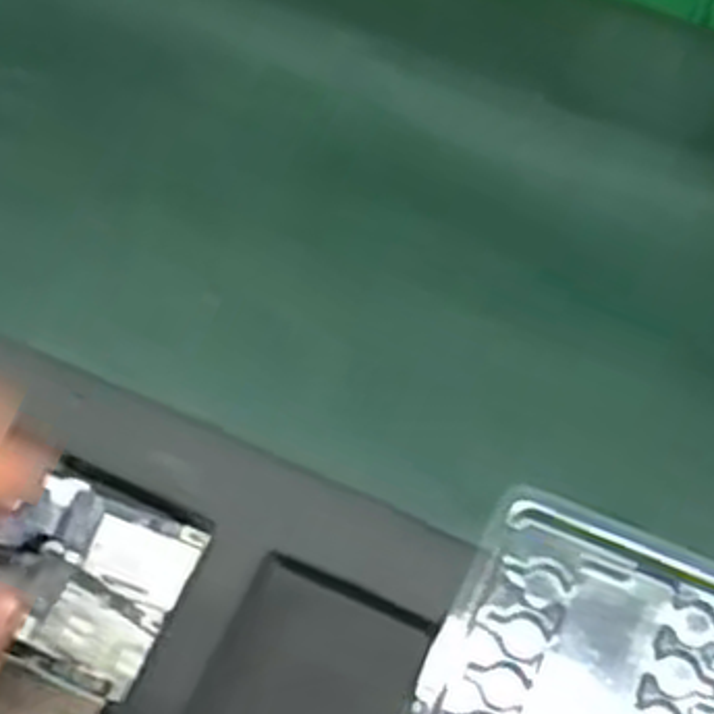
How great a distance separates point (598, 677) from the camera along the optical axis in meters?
0.322

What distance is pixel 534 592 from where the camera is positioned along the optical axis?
0.327m

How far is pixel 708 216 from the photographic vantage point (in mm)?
398

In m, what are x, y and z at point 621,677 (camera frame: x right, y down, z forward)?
(0.059, 0.072, 0.322)

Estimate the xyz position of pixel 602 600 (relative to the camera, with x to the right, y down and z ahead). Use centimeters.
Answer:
(5.6, 5.5, 32.6)

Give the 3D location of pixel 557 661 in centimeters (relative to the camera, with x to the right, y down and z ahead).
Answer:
(4.5, 6.8, 32.4)

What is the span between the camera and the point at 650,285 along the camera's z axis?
40.2 centimetres

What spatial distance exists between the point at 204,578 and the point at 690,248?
0.165 meters

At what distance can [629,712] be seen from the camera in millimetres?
319

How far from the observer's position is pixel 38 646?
13.83 inches

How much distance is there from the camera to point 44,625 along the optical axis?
35.4 centimetres

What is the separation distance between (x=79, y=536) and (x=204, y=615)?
44mm

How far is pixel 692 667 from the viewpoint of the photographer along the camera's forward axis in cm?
32.0

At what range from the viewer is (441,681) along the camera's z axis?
31.9cm

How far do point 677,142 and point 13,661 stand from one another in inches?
8.80
